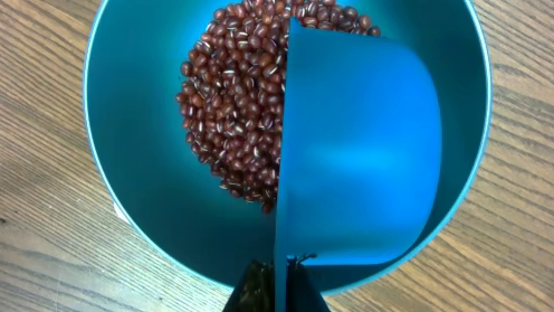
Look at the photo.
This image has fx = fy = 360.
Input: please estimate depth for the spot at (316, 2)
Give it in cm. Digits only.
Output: 18.8
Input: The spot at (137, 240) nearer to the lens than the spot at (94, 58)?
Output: nope
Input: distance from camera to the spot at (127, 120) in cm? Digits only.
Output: 17.6
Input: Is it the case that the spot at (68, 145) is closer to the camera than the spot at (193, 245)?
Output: nope
